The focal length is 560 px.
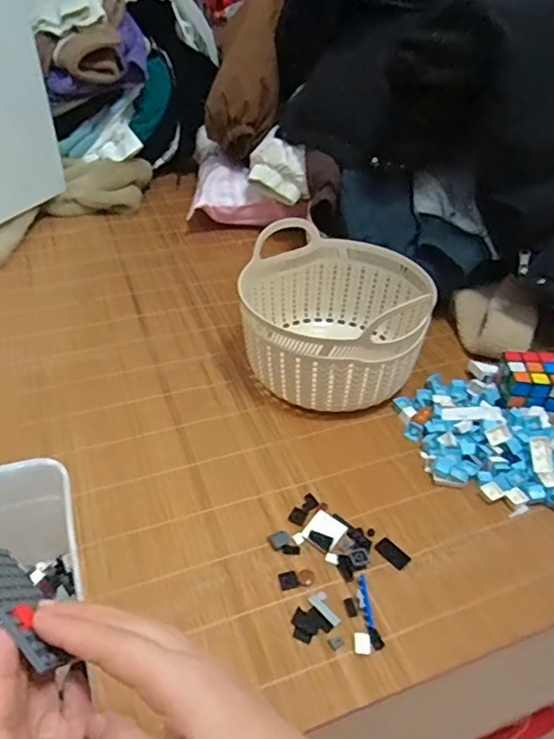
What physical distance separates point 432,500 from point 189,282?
0.516 metres

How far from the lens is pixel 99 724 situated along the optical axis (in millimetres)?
262

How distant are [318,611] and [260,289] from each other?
16.15 inches

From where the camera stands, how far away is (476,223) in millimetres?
753

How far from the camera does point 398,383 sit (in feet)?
2.112

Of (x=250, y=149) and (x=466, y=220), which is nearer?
(x=466, y=220)

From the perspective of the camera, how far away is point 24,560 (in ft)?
1.661

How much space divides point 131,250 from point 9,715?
0.799 metres

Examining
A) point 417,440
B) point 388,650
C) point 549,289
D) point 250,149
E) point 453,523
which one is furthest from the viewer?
point 250,149

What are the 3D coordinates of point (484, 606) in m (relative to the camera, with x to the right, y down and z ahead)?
(0.183, 0.209, 0.495)

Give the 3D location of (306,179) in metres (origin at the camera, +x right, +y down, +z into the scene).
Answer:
(0.048, -0.312, 0.921)

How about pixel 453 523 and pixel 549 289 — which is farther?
pixel 549 289

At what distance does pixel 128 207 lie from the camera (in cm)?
106.8

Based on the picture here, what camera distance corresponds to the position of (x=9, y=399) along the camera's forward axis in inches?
26.12

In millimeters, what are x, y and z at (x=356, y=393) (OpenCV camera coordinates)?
(89, 26, 630)

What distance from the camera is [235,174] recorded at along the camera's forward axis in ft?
3.363

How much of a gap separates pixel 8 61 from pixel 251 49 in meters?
0.397

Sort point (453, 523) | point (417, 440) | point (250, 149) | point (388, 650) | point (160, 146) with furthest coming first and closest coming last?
point (160, 146) → point (250, 149) → point (417, 440) → point (453, 523) → point (388, 650)

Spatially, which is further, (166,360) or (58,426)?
(166,360)

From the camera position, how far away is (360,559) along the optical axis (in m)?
0.514

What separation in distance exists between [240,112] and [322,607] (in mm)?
782

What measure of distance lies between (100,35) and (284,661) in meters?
0.951

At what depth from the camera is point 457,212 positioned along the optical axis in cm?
76.0
